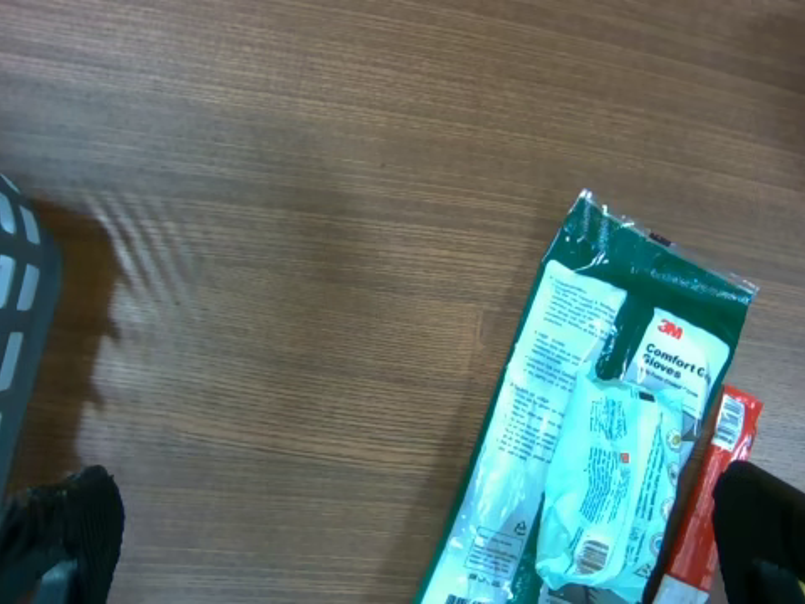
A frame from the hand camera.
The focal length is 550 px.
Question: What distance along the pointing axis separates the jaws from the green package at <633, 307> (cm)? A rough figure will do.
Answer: Looks like 22 cm.

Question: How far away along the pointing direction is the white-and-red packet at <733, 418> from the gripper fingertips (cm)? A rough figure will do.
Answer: Close to 20 cm.

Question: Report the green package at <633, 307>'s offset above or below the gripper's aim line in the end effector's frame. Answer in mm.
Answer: Shift 73 mm down.

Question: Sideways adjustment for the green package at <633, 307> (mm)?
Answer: It comes to 121 mm right.

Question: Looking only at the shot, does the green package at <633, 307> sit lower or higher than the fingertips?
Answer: The green package at <633, 307> is higher in the shot.

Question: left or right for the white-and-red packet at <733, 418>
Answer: The answer is right.

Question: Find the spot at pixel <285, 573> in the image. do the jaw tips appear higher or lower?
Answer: The jaw tips are higher in the image.

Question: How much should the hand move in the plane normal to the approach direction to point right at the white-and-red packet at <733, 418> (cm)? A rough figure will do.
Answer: Shift 19 cm right and 14 cm down.

